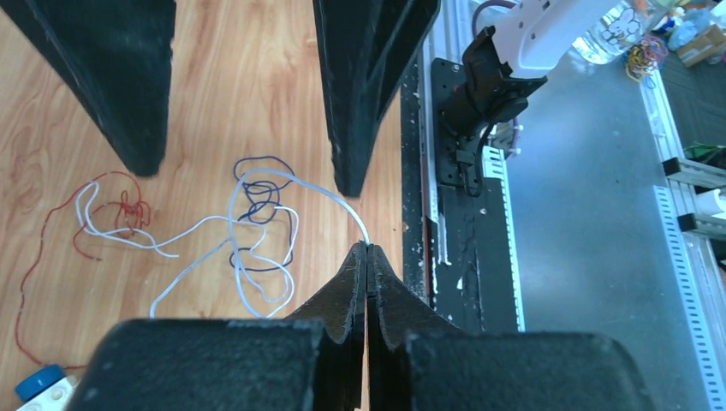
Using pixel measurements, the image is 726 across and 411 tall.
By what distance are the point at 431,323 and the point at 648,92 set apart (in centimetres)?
92.5

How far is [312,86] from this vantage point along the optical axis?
459mm

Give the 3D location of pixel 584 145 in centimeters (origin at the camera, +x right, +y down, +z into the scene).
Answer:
(36.2, -10.6, 62.0)

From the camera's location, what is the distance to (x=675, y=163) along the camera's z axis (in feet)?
2.225

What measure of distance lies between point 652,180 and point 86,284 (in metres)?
0.844

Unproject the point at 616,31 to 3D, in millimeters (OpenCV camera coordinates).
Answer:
(437, -314, 647)

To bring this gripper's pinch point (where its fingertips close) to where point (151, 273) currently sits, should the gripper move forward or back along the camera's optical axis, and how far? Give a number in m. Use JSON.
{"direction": "forward", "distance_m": 0.184}

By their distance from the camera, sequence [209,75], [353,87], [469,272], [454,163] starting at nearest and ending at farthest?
[353,87]
[209,75]
[469,272]
[454,163]

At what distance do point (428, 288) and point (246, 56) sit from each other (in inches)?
13.77

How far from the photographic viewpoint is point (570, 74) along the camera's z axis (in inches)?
26.39

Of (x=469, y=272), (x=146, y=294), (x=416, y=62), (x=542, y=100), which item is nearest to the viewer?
(x=146, y=294)

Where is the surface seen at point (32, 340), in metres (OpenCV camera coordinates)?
(-0.266, 0.103, 0.289)

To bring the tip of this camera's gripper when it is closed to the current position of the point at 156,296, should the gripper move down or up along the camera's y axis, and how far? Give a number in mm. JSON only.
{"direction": "down", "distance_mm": 61}

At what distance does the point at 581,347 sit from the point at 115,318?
1.231ft

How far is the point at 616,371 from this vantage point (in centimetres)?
3.2

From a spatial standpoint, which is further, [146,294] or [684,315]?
[684,315]

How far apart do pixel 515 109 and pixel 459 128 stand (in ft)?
0.283

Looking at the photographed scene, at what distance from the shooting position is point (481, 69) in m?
0.405

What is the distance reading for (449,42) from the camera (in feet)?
1.888

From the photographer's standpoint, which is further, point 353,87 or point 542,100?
point 542,100

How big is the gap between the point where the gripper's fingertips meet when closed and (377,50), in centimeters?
7.8

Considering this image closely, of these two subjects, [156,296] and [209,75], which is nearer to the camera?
[156,296]

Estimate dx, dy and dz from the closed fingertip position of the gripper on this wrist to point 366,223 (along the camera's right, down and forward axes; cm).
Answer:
(-0.2, 0.0, 28.1)

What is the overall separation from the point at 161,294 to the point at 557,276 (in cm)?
48.2

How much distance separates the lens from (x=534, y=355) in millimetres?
33

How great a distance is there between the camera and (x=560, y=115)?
622mm

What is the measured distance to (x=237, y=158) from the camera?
1.296ft
